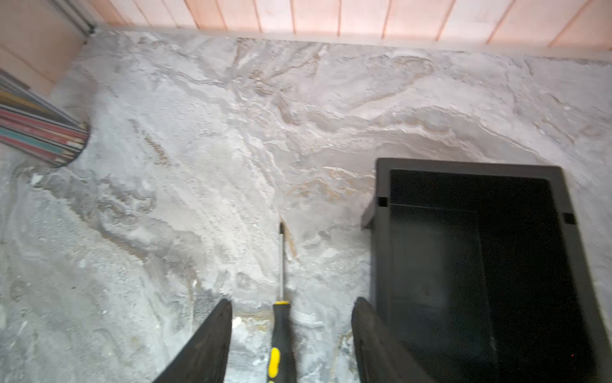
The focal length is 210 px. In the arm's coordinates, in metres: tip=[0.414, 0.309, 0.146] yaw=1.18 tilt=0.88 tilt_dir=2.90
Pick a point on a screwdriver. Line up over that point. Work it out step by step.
Screwdriver: at (281, 366)
Going straight down, the gripper lands at: (321, 298)
Offset right in the image ≈ -0.036 m
Offset up in the image ≈ -0.051 m
Image right, in the arm's axes = (cos(yaw), sin(yaw)) = (cos(1.18), sin(1.18)) = (0.381, 0.925)
Image up, in the arm's axes = (-sin(yaw), cos(yaw)) = (-0.925, 0.381)
Move = offset right * image right + offset up * image up = -0.036 * (0.381, 0.925) + (-0.051) * (-0.925, 0.381) = (0.033, -0.053) m
Goal = tip + move = (0.414, 0.309) + (0.033, -0.053) = (0.447, 0.256) m
Distance to move = sqrt(0.033^2 + (-0.053)^2) = 0.062 m
Lined up before the move (within 0.02 m)? 0.062 >= 0.02, so no
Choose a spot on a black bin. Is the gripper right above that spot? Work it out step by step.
Black bin: at (483, 297)
Going straight down, the gripper lands at: (321, 298)
Offset right in the image ≈ 0.147 m
Offset up in the image ≈ 0.003 m
Image right, in the arm's axes = (cos(yaw), sin(yaw)) = (cos(1.18), sin(1.18)) = (0.381, 0.925)
Image up, in the arm's axes = (-sin(yaw), cos(yaw)) = (-0.925, 0.381)
Move = offset right * image right + offset up * image up = 0.147 * (0.381, 0.925) + 0.003 * (-0.925, 0.381) = (0.053, 0.137) m
Goal = tip + move = (0.414, 0.309) + (0.053, 0.137) = (0.467, 0.446) m
Distance to move = sqrt(0.053^2 + 0.137^2) = 0.147 m
Lined up (within 0.02 m)? 0.147 >= 0.02, so no
